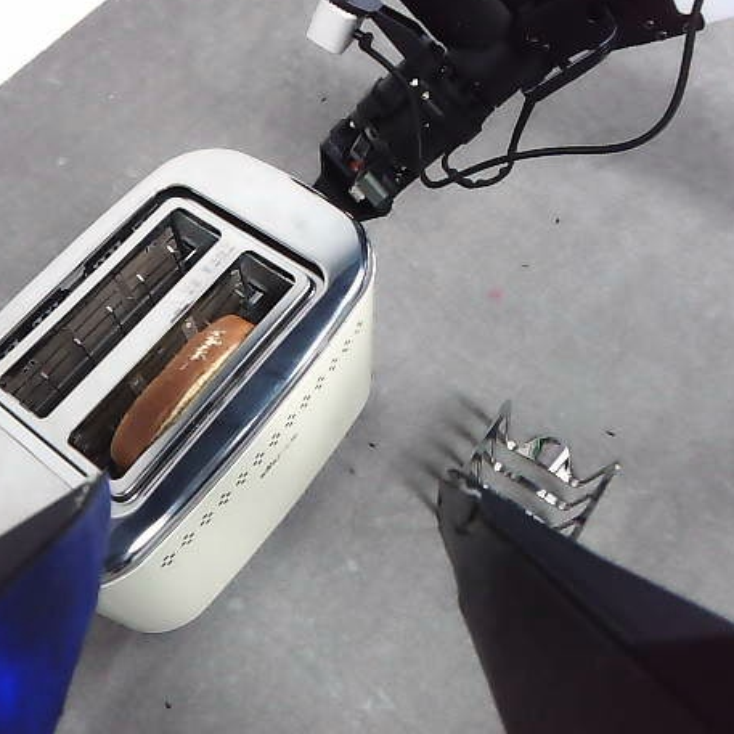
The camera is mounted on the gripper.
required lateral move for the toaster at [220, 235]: left
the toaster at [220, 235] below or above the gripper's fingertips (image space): above
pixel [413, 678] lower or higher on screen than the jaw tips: lower
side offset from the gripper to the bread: left by 3.7 cm
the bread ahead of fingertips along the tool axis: 22.5 cm
